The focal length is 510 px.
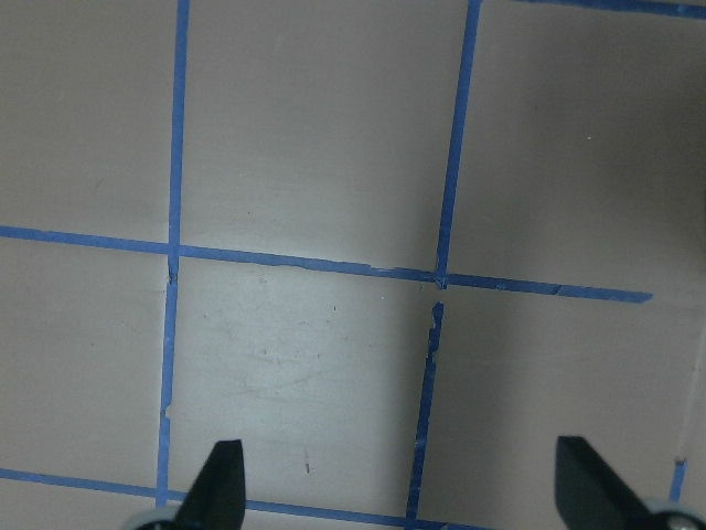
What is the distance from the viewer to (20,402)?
47.7 centimetres

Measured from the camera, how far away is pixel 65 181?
44.5 centimetres

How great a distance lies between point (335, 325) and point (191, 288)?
132 millimetres

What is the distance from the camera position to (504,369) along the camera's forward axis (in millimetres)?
456

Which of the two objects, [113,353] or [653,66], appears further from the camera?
[113,353]

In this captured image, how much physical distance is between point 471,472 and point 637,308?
0.680 feet

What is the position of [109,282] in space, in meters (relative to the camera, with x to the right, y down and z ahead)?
(-0.220, 0.013, 0.456)

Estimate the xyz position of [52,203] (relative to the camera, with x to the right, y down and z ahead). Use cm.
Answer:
(-26.6, -5.6, 44.8)

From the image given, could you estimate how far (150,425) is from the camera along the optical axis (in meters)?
0.47

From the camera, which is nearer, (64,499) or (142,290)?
(142,290)

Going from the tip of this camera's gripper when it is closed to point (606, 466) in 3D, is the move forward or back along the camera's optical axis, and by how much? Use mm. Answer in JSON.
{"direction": "back", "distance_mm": 34}

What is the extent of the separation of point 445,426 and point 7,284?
41.7 cm

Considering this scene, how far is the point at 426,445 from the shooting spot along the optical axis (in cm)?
46.9

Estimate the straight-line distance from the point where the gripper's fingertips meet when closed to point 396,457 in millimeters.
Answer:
334

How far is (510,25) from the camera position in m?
0.41

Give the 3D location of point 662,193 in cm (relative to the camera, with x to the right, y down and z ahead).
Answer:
(25.7, -6.1, 42.8)

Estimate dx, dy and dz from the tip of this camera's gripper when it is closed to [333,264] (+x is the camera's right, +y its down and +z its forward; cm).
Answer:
(-3.2, -6.0, 28.6)

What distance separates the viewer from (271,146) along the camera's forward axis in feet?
1.42

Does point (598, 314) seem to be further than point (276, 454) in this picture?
No

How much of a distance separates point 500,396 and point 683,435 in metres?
0.17

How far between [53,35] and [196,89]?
0.421ft

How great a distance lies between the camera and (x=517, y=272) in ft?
1.45

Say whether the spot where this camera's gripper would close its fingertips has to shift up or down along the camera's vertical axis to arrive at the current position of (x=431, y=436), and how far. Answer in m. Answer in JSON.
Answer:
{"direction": "down", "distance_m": 0.097}

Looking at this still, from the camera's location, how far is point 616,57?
414 millimetres

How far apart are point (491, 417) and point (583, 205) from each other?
0.20 m
